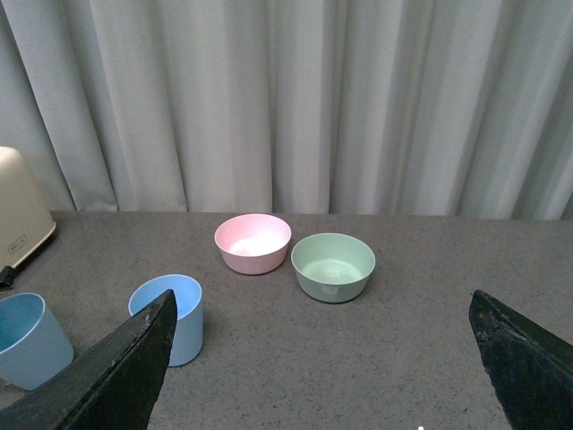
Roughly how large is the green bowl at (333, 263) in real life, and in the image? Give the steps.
Actual size ≈ 11.5 cm
Opposite edges: (295, 267), (373, 267)
Size in pixels = 373 - 295 = 78 px
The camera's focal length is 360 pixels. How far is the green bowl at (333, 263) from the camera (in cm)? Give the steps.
Distance from the camera = focal length · actual size / size in pixels = 360 · 11.5 / 78 = 53.1 cm
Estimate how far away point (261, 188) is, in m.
0.695
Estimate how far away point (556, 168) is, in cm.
66.7
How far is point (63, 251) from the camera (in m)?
0.606
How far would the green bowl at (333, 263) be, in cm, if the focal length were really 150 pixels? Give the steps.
Distance from the camera = focal length · actual size / size in pixels = 150 · 11.5 / 78 = 22.1 cm
